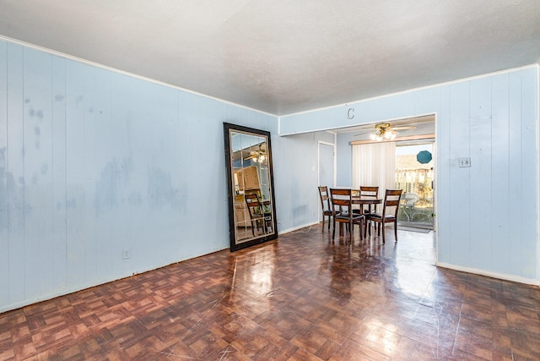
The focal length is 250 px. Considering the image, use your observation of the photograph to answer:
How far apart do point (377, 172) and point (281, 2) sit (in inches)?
214

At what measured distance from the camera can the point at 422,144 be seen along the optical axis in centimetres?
601

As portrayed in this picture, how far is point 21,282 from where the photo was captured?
7.58ft

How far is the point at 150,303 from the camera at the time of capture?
237 cm

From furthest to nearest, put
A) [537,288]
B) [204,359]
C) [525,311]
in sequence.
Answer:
1. [537,288]
2. [525,311]
3. [204,359]

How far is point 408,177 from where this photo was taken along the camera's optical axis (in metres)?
6.23

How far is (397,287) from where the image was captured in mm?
2688

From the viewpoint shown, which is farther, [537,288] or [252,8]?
[537,288]

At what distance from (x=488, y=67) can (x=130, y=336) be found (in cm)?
440

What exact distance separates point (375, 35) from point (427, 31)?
42 cm

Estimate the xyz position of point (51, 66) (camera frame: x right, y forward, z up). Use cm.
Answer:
(-217, 248, 113)

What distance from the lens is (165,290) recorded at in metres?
2.65

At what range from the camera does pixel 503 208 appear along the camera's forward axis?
117 inches

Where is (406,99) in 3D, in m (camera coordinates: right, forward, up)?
(1.97, 3.62, 1.17)

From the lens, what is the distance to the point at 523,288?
8.86 ft

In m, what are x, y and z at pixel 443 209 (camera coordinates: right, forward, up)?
(2.32, 3.34, -0.38)

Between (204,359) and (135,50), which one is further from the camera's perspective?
(135,50)

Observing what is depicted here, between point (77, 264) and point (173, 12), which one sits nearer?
point (173, 12)

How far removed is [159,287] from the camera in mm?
2730

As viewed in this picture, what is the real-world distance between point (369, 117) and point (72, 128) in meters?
3.89

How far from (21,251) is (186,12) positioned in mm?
2579

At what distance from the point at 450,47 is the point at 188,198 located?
350 cm

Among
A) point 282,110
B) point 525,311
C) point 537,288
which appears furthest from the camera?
point 282,110
